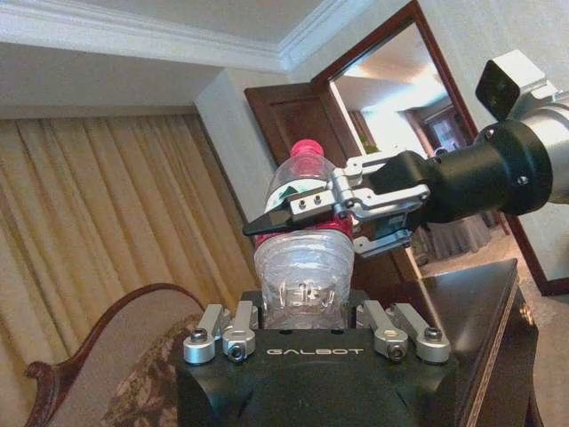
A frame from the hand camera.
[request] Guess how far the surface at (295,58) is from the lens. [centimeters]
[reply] It's 288.0 cm away.
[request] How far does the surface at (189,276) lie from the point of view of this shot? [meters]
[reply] About 2.581 m.
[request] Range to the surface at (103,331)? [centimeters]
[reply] 159.4 cm or so.
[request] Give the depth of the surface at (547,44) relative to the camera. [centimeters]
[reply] Close to 183.6 cm.
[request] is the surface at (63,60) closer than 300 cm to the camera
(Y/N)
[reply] Y
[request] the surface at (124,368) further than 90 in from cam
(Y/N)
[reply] N
